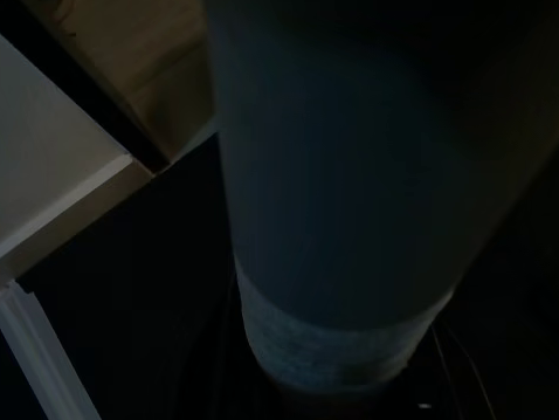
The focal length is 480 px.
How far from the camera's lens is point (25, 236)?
724 mm

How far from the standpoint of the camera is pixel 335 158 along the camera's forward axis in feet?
0.144

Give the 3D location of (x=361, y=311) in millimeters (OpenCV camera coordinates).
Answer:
(10, 12, 57)

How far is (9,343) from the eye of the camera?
2.261 ft

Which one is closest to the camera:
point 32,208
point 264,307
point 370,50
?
point 370,50

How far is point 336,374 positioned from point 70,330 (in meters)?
0.706

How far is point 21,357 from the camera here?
0.681 m

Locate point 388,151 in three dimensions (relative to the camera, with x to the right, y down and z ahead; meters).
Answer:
(0.010, -0.005, 0.043)

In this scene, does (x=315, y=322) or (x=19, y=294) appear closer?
(x=315, y=322)

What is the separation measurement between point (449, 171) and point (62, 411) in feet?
2.406

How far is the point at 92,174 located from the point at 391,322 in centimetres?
73.3

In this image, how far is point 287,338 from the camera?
62mm

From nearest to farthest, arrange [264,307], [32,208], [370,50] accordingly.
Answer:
[370,50], [264,307], [32,208]

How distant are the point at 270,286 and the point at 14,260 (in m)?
0.781

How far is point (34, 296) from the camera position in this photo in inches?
27.87

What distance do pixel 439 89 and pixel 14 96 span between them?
1.901 ft

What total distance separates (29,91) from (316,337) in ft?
1.858

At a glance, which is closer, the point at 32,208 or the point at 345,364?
the point at 345,364

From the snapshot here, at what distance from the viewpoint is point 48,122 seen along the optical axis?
1.927 ft

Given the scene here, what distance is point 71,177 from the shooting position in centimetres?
69.6

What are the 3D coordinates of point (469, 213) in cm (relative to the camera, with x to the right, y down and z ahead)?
(1.9, 0.0, 4.8)

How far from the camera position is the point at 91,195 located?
74.3 centimetres

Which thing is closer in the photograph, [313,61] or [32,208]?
[313,61]
